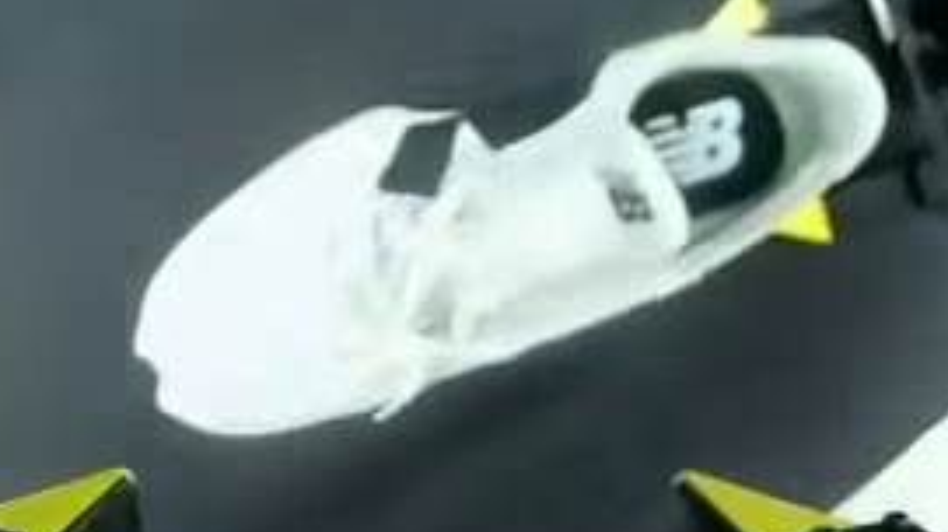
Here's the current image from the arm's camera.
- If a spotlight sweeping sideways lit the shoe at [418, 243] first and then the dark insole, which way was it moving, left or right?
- Right
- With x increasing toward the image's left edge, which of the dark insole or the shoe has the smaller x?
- The dark insole
